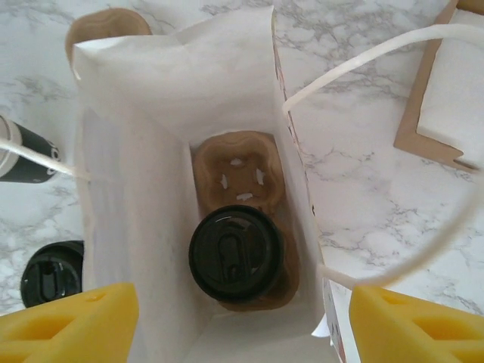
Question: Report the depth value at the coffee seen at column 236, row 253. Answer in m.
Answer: 0.258 meters.

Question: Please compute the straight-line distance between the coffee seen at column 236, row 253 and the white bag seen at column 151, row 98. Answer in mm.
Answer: 145 millimeters.

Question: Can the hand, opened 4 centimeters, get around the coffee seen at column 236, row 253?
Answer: No.

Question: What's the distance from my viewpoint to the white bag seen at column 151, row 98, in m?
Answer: 0.229 meters.

